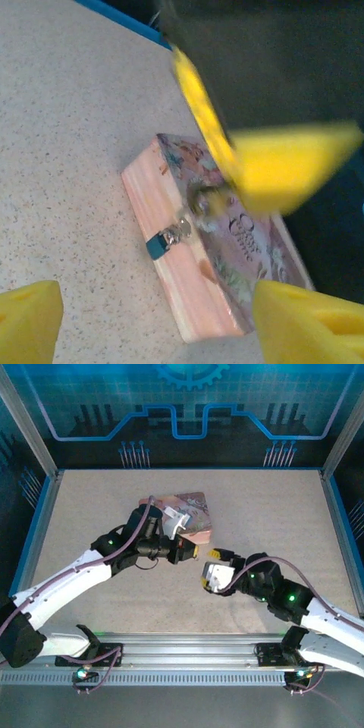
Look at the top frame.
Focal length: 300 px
[request] Which way should I jog the tool to line it up with the picture lid at (242, 242), left or right?
[reply] Right
[request] Report the depth value at the tiny dark bluish padlock at (157, 245). (Unit: millimeters)
[reply] Around 350 millimetres
[request] Under 700 millimetres from my fingertips to the tiny silvery key at (203, 200)? Reply YES or NO.
[reply] YES
[request] fingertips to the picture lid at (242, 242), forward component along the gripper's axis only? (Unit: millimeters)
[reply] Around 228 millimetres
